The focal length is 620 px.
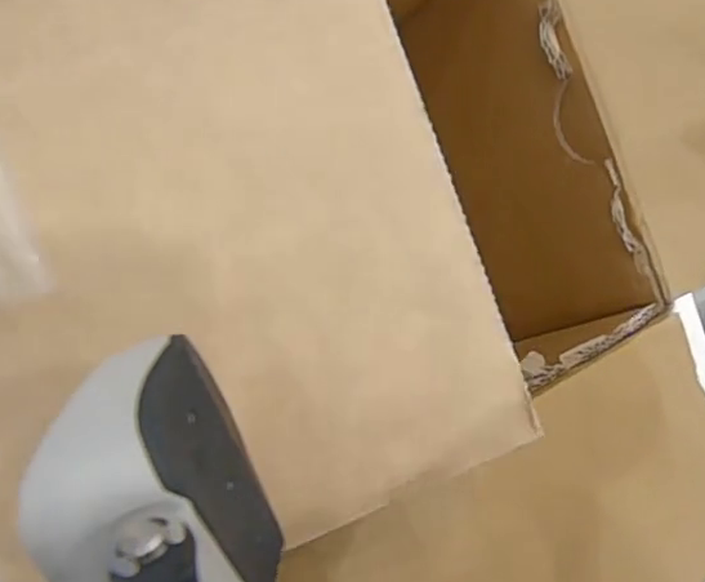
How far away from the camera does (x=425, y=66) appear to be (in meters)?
0.409

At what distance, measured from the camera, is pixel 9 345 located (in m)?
0.154

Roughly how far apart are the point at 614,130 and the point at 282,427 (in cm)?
25.5

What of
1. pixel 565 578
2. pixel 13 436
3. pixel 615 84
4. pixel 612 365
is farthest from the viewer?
pixel 615 84

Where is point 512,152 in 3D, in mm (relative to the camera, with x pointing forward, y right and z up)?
(372, 96, 84)

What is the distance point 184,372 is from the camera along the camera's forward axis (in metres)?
0.113

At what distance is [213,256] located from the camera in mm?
174

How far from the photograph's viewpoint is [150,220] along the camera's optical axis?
0.561 ft

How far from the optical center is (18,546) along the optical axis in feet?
0.468

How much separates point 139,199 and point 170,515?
4.05 inches

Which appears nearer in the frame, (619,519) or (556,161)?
(619,519)

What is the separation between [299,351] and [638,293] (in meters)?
0.229

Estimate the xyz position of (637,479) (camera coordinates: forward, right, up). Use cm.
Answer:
(25.0, 12.5, -8.4)

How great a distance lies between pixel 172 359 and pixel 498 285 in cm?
32.2

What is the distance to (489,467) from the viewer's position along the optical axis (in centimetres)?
21.2

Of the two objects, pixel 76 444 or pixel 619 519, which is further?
pixel 619 519

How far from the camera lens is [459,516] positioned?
0.199 m

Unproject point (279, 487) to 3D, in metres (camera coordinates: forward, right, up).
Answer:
(0.162, -0.019, -0.050)

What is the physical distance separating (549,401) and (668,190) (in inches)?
6.41

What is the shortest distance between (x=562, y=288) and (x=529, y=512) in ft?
0.608

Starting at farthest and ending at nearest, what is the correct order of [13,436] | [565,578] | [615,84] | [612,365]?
1. [615,84]
2. [612,365]
3. [565,578]
4. [13,436]

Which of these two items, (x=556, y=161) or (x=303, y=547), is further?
(x=556, y=161)

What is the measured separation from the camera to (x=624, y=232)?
32.3 centimetres
